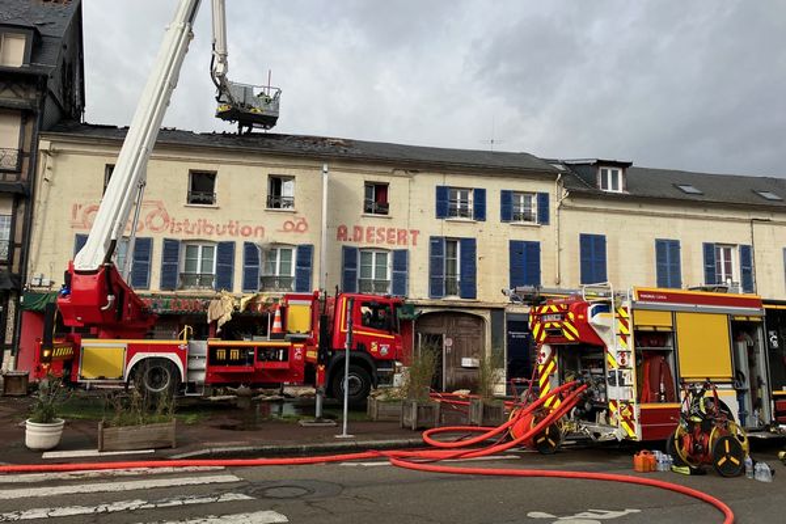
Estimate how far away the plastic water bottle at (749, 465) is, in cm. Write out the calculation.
Edges: (749, 455), (749, 478)
Real span ≈ 28.8 cm
Span in the image = 478 - 455 = 23 px
Focal length ≈ 620 px
Distance from the camera = focal length * real span / span in the image = 620 * 28.8 / 23 = 776.3 cm
